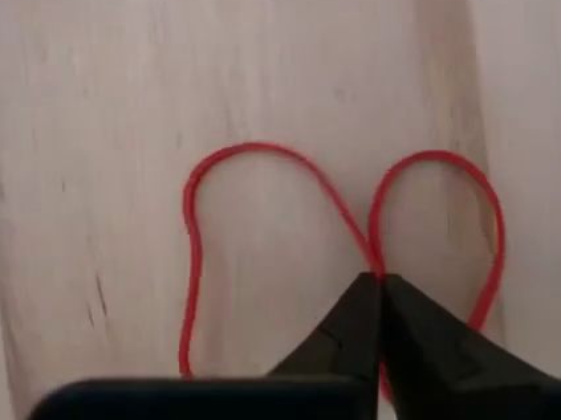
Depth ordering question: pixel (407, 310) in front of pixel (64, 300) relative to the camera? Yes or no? Yes.
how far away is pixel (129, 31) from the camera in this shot ~11.9 cm.
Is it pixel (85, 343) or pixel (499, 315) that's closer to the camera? Pixel (499, 315).
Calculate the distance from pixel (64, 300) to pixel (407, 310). ~9.5 cm.
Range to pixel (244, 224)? ~11.2 cm.
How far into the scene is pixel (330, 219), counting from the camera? ~10.7 cm.
